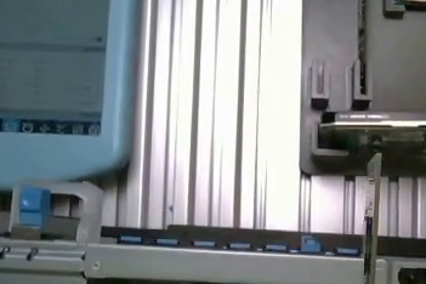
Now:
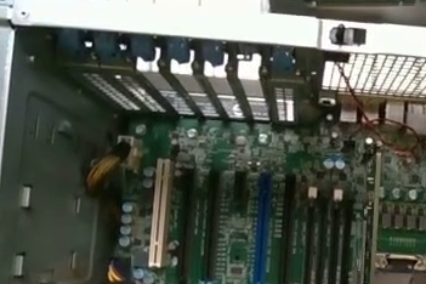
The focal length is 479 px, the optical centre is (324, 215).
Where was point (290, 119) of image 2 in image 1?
hidden
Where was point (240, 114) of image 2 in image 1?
hidden
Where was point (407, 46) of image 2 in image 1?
out of view
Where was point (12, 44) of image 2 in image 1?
out of view
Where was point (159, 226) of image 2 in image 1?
out of view
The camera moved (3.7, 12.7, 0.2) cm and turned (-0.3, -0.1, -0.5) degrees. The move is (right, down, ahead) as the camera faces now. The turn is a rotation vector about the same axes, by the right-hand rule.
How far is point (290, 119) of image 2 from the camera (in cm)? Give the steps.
Same point in image 1: hidden, so can't triangulate
Depth ≈ 38.4 cm
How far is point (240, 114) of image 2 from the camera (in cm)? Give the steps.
Same point in image 1: hidden, so can't triangulate
Depth ≈ 38.2 cm
